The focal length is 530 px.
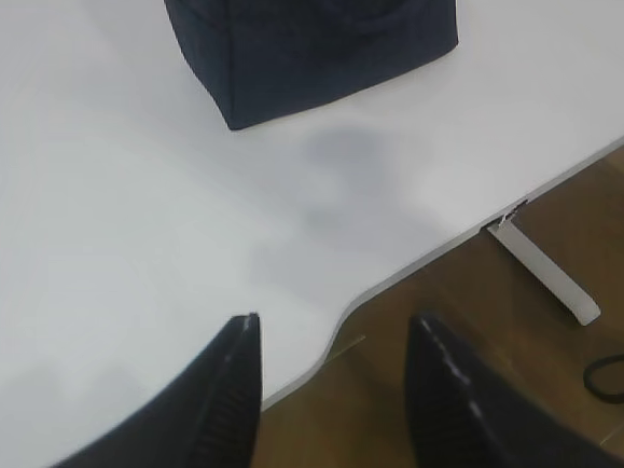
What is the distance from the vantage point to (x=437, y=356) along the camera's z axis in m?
0.11

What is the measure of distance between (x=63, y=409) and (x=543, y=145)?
0.36 m

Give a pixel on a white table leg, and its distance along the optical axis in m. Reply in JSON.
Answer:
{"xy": [545, 275], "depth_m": 0.756}

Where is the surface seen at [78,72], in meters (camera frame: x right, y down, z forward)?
(-0.200, -0.138, 0.458)

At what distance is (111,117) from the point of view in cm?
42.7

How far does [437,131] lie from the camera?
40.8 cm

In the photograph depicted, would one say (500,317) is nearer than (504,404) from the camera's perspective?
No

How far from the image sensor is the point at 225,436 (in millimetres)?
110

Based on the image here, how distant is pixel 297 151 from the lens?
1.311 feet

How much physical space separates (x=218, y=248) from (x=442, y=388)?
0.26m

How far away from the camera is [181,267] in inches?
13.52

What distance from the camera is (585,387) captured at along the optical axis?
0.67 m

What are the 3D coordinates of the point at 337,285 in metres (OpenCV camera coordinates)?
(0.016, 0.032, 0.333)

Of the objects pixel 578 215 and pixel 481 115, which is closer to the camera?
pixel 481 115

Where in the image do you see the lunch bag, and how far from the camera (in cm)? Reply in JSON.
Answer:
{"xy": [304, 37], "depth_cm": 35.5}

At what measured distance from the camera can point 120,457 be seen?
75 mm

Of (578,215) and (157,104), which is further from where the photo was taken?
(578,215)

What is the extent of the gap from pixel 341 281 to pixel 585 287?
1.833 ft

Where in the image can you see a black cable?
[613, 397]

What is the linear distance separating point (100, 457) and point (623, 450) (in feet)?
2.33
